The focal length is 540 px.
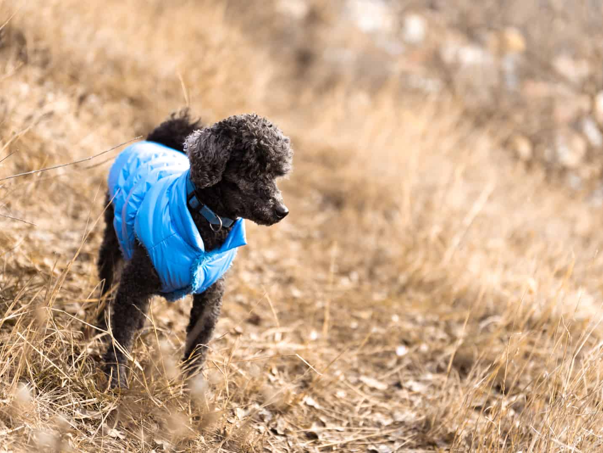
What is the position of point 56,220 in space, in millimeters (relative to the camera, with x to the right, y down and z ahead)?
(-2125, -53, 4696)

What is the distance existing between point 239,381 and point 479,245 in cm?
360

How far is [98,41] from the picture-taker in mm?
6691

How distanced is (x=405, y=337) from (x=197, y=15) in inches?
254

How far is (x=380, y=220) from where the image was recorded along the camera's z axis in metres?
6.81

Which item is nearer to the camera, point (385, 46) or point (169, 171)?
point (169, 171)

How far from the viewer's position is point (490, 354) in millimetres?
4125

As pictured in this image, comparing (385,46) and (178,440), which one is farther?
(385,46)

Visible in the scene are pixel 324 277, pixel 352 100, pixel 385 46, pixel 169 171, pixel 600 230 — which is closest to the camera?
pixel 169 171

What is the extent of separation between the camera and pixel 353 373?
13.4 ft

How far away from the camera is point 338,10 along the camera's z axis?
39.9 ft

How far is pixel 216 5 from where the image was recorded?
31.8 feet

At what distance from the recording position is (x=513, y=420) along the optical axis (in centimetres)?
297

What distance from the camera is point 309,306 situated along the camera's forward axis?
492 cm

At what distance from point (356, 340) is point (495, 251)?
2136 mm

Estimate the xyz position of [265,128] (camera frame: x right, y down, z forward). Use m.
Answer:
(-0.19, -0.50, 2.76)

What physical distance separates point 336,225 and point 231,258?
3772 millimetres

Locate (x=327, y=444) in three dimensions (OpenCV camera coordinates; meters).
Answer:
(0.16, 1.32, 3.24)

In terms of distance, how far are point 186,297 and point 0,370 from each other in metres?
1.83

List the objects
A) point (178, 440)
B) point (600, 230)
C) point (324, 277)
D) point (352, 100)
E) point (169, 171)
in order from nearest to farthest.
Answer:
point (178, 440), point (169, 171), point (324, 277), point (600, 230), point (352, 100)

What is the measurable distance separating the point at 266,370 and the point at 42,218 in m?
2.41

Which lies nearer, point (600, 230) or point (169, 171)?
point (169, 171)

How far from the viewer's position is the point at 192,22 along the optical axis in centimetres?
829
